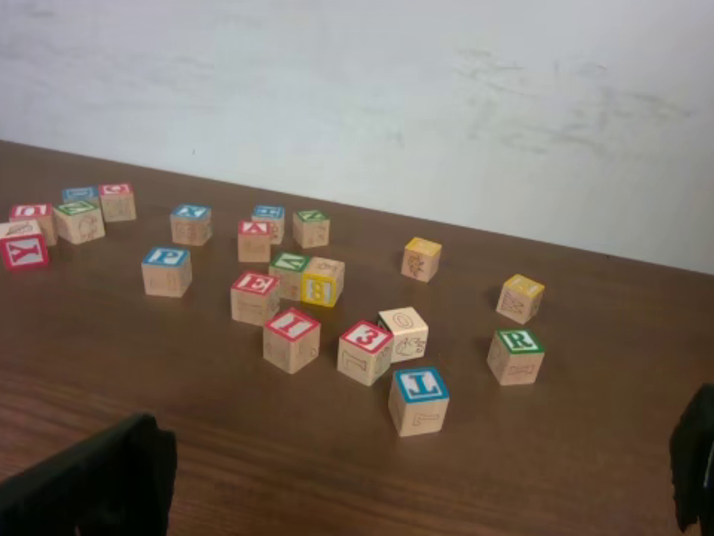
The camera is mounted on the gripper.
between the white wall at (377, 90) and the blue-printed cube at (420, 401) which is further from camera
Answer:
white wall
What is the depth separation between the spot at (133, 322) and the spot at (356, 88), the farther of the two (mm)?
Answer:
175
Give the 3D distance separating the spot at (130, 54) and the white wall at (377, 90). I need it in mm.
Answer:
310
